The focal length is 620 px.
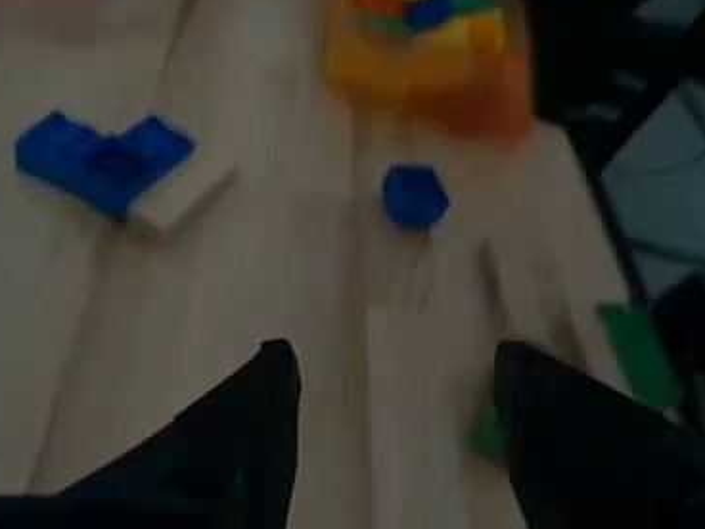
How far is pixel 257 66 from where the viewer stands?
452 mm

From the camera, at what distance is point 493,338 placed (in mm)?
359

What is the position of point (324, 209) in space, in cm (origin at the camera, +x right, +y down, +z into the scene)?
(-1.7, -3.3, 37.9)

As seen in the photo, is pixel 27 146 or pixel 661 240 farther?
pixel 661 240

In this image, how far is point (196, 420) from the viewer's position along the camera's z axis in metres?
0.07

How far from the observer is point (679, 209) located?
228.6 cm

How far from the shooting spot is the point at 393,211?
38.9cm

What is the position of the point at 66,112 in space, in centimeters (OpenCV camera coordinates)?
(-16.7, -8.9, 35.7)

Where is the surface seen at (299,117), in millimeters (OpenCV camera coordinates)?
(-36, -101, 429)

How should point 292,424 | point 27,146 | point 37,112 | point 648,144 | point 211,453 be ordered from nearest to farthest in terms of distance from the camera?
1. point 211,453
2. point 292,424
3. point 27,146
4. point 37,112
5. point 648,144

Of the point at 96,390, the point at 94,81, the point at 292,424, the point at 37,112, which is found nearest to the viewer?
the point at 292,424

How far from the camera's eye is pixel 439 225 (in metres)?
0.41

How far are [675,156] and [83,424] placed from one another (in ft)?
9.08

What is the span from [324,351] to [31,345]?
134 mm

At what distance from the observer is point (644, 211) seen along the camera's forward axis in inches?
86.64

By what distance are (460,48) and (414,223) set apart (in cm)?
16.1

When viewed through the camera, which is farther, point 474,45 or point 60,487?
point 474,45

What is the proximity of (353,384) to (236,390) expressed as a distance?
0.23 metres

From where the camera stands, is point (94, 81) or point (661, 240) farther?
point (661, 240)

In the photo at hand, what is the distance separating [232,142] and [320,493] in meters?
0.22

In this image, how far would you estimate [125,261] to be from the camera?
0.31 metres

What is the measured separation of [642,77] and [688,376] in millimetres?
473

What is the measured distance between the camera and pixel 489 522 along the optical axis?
0.933 feet
